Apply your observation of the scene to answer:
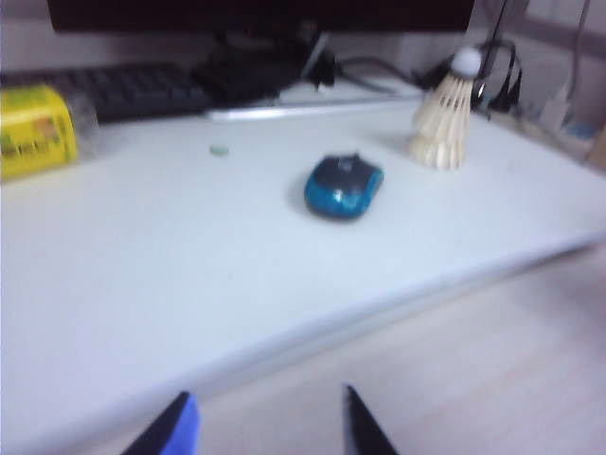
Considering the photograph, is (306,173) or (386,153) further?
(386,153)

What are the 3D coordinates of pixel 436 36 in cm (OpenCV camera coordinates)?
(22.4, -34.2, 76.9)

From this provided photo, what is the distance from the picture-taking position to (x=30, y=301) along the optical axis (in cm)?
24.0

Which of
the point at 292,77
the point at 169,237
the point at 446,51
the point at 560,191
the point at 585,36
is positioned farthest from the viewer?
the point at 446,51

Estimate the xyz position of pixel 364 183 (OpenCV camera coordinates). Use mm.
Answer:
(42, -36, 340)

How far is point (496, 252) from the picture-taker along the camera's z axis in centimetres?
33.4

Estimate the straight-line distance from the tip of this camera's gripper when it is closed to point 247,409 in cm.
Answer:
18.6

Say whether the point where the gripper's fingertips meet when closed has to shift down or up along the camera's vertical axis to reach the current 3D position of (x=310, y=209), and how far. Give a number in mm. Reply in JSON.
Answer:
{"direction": "up", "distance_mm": 54}

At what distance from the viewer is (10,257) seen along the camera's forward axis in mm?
266

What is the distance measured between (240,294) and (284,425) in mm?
82

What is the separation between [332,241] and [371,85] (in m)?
0.394

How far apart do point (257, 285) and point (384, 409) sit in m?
0.113

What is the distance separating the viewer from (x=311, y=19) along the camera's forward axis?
52.0 cm

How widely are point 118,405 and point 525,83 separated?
844 millimetres

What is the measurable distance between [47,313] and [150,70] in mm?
361

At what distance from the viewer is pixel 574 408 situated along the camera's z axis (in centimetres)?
29.4

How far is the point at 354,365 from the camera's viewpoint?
0.300m

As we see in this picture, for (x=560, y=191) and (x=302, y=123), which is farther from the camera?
(x=302, y=123)

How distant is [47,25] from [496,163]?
1.693 feet

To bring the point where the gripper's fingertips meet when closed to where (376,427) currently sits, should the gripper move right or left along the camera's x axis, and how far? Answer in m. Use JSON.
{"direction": "right", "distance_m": 0.021}

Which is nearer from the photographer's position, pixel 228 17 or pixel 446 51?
pixel 228 17

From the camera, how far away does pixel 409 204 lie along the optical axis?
380mm

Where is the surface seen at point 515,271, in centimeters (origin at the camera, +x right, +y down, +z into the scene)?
(19.2, 4.0, 40.6)

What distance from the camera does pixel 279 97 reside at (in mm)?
559

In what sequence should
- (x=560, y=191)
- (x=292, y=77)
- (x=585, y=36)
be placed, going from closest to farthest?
(x=560, y=191) < (x=292, y=77) < (x=585, y=36)

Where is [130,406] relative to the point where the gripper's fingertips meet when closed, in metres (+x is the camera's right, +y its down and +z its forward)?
(-0.075, 0.045, 0.106)

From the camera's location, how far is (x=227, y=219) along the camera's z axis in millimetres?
328
